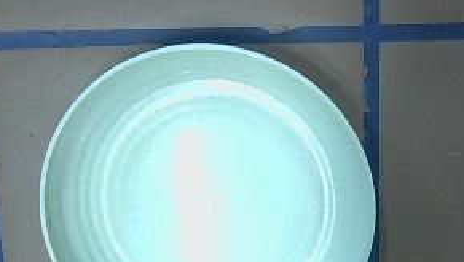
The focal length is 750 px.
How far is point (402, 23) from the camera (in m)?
0.44
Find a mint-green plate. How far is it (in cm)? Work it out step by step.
Pixel: (209, 187)
Edge pixels: (40, 206), (373, 206)
Apparent span = 373 − 40 = 333 px
Actual span ≈ 19.8 cm
Depth = focal length × actual span / apparent span = 750 × 19.8 / 333 = 44.6 cm
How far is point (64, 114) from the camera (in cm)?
45.2
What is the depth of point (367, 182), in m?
0.44
